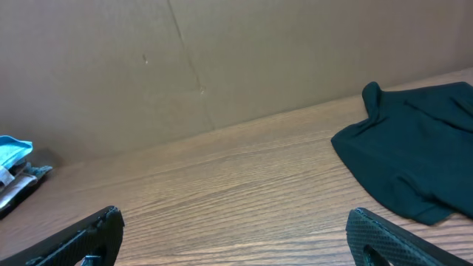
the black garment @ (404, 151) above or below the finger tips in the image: above
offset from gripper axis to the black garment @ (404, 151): 25 cm to the right / 10 cm down
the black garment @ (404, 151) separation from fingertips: 36 cm
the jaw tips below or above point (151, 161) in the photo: below
